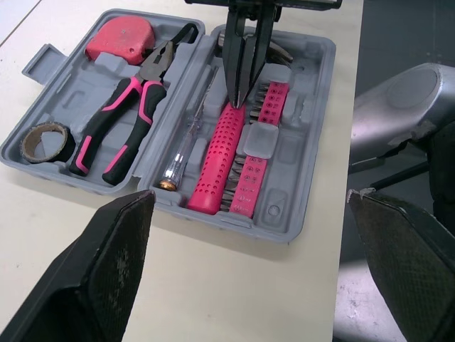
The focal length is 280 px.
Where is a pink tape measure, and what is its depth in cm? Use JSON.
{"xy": [113, 43], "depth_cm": 27.3}
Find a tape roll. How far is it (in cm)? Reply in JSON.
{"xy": [46, 140], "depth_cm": 23.7}
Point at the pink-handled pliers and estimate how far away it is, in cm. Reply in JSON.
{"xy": [148, 109], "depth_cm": 23.6}
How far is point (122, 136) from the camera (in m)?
0.23
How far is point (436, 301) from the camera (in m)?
0.06
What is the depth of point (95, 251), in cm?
6.1
